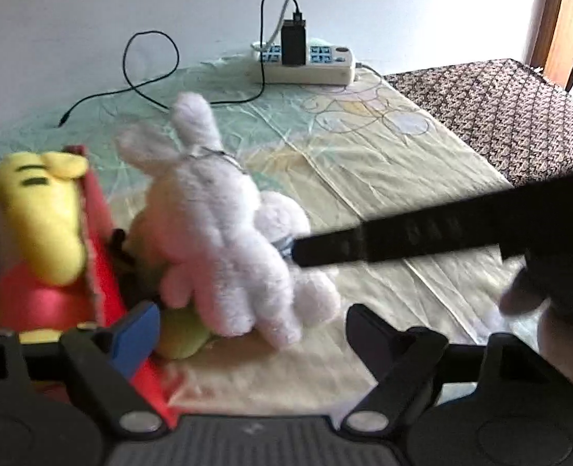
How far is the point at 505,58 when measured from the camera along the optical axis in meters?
1.012

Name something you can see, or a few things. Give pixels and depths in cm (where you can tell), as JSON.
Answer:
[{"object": "thin black cable", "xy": [150, 78]}, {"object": "red box", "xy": [98, 234]}, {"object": "white plush rabbit", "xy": [213, 228], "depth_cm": 23.1}, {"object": "dark patterned cloth", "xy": [498, 109], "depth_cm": 78.8}, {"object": "bed", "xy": [374, 161], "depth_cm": 44.7}, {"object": "white power strip", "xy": [306, 70], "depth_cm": 55.4}]

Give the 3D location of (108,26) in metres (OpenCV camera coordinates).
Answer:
(-0.286, -0.336, 0.520)

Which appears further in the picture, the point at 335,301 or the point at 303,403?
the point at 335,301

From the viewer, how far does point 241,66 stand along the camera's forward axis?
62.1 cm

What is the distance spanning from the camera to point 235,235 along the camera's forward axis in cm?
23.8

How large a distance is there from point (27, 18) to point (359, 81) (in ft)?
1.796

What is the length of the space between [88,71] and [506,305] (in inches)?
26.18

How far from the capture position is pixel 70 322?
17.2 centimetres

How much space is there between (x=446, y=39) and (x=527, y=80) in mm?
300

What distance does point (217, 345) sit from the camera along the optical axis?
29.3cm

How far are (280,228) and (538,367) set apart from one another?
0.670 ft

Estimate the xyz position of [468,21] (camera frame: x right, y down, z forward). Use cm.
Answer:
(50.7, -56.2, 85.3)

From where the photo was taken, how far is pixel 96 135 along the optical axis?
495mm

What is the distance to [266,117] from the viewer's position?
511 mm

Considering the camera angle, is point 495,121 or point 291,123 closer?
point 291,123

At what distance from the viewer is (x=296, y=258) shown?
0.187 m
